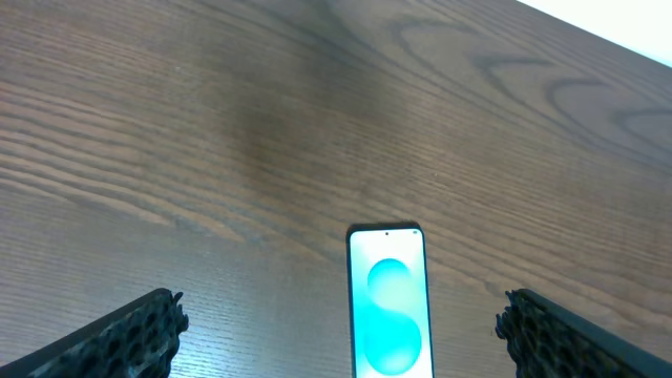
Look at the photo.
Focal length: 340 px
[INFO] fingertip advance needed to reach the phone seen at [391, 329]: 14.8 cm
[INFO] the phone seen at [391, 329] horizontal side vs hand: right
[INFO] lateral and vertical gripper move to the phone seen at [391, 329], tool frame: 4.7 cm to the right; 17.4 cm down
